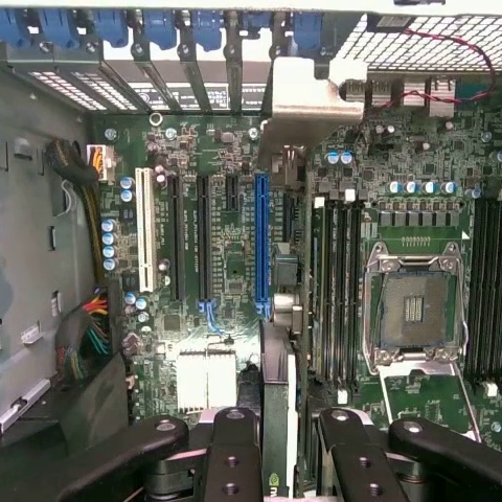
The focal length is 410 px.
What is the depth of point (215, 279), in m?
0.304
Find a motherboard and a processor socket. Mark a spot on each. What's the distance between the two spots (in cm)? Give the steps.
Motherboard: pixel (229, 261), depth ≈ 30.3 cm
Processor socket: pixel (416, 310), depth ≈ 31.4 cm
Offset across the image ≈ 14.7 cm
Depth offset = 31.4 − 30.3 = 1.1 cm
Straight-line distance = √(offset across the image² + depth offset²) = √(14.7² + 1.1²) = 14.7 cm
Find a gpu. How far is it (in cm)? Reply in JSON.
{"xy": [278, 397], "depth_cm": 12.6}
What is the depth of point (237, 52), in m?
0.183
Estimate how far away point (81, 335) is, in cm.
24.2
